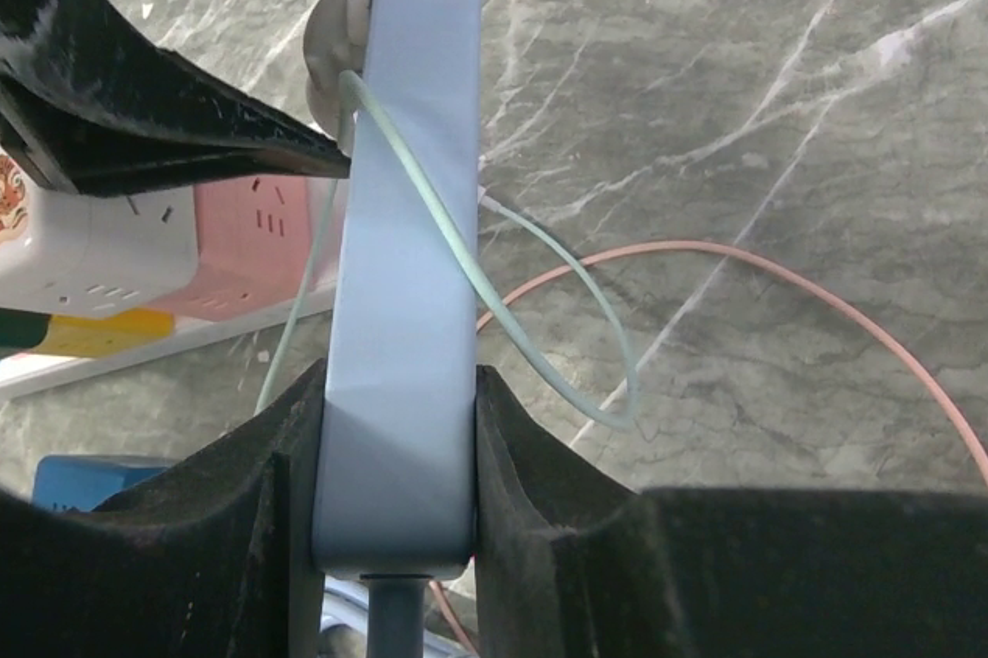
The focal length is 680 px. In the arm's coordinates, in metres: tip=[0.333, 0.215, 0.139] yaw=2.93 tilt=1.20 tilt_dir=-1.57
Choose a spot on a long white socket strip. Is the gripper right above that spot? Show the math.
Long white socket strip: at (392, 509)
Going straight down, the gripper lands at: (404, 377)
Gap right in the picture ≈ 0.015 m
Gap up in the picture ≈ -0.026 m
Picture right, in the arm's axes = (cos(yaw), sin(yaw)) = (cos(2.93), sin(2.93)) = (-0.978, 0.210)
Picture up, in the arm's axes = (-sin(yaw), cos(yaw)) = (-0.210, -0.978)
Move = gap right × picture right + gap up × picture up = 0.015 × (-0.978, 0.210) + (-0.026) × (-0.210, -0.978) = (-0.009, 0.029) m
Goal = tip + move = (0.333, 0.215) + (-0.009, 0.029) = (0.324, 0.244) m
Distance to move = √((-0.009)² + 0.029²) = 0.030 m
Lined up (within 0.02 m)? 0.030 ≥ 0.02, so no
